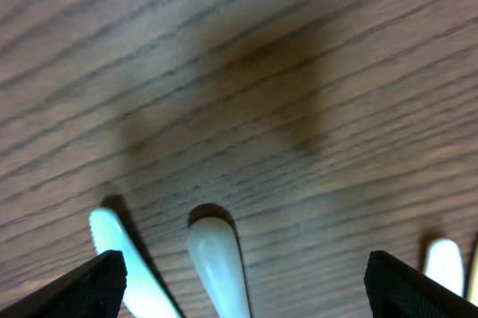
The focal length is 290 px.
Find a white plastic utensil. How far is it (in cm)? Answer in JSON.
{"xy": [212, 243], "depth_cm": 12.9}
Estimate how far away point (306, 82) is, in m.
0.112
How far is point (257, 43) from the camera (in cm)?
10.6
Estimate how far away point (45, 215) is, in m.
0.130
